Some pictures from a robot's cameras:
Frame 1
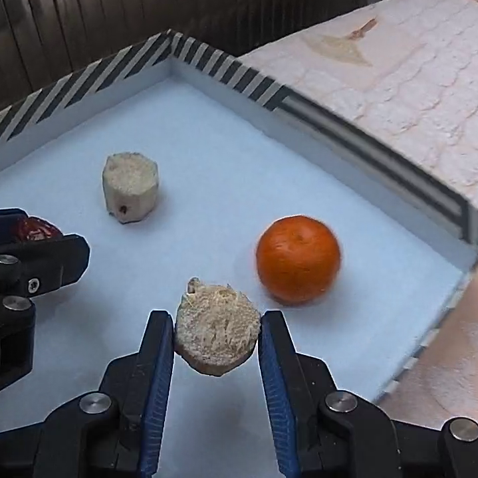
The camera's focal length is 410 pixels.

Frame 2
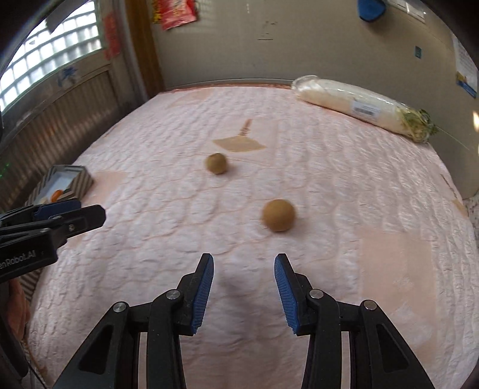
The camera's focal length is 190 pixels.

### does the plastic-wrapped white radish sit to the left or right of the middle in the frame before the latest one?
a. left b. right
a. left

